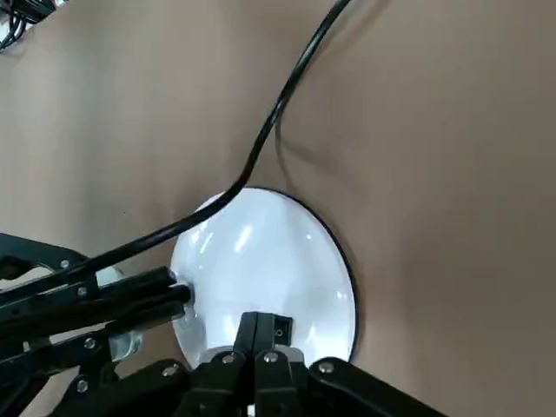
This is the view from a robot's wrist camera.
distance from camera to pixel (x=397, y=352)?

163 mm

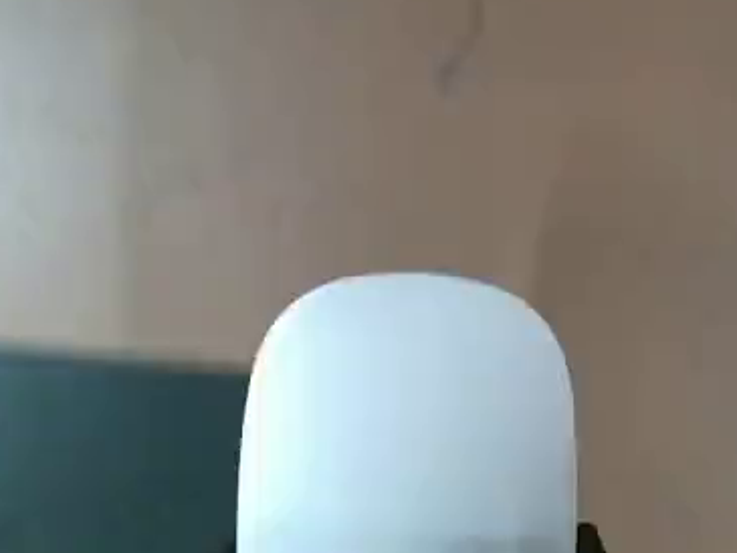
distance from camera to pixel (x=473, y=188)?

184 mm

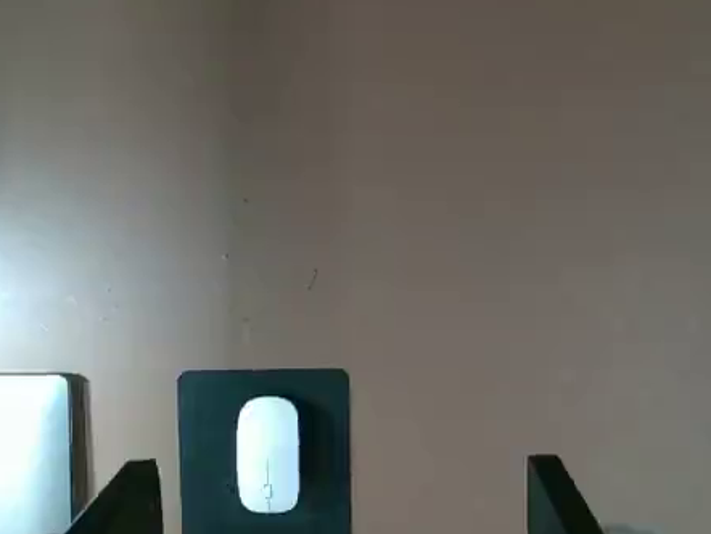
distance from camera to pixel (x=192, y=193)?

589 mm

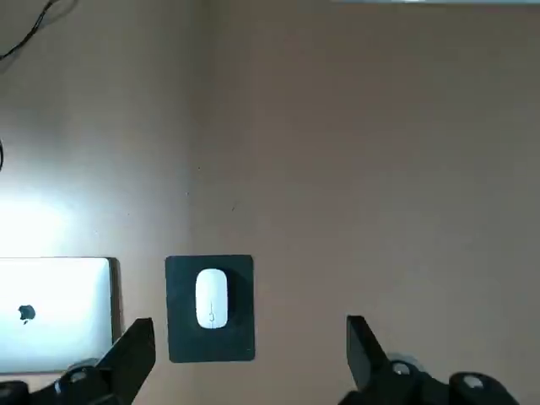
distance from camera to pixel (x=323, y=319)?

616 mm

